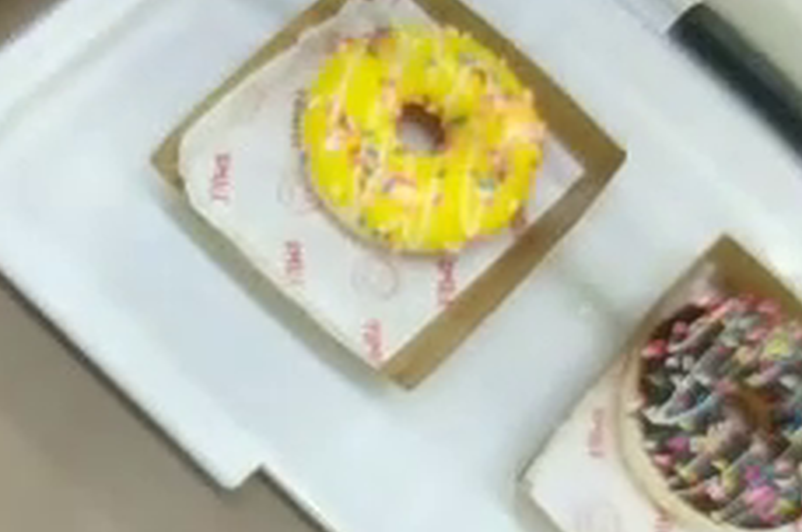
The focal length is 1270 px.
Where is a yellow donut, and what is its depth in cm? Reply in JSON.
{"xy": [404, 197], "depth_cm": 46.3}
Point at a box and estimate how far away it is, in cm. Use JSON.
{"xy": [397, 313], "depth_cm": 48.4}
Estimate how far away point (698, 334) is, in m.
0.463
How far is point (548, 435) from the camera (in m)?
0.484
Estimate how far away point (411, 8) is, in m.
0.494
